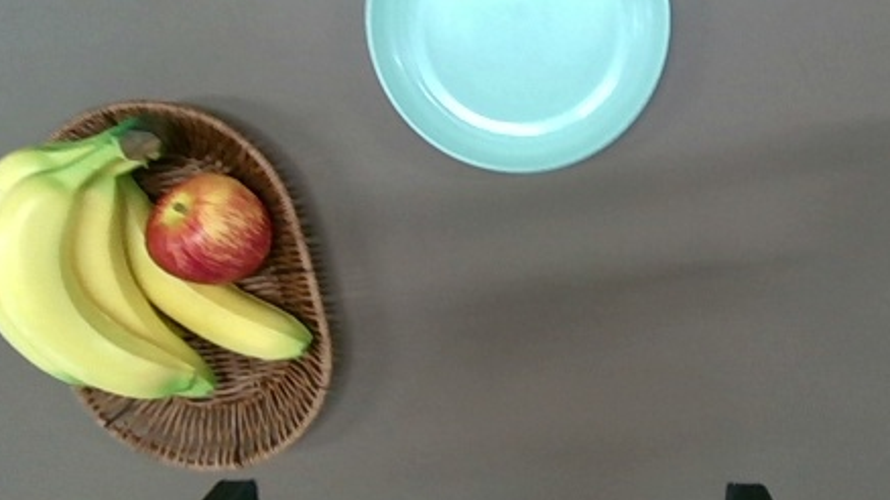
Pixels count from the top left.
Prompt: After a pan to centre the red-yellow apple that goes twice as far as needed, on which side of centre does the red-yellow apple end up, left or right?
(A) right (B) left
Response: (A)

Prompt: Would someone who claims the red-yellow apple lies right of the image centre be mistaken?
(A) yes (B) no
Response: (A)

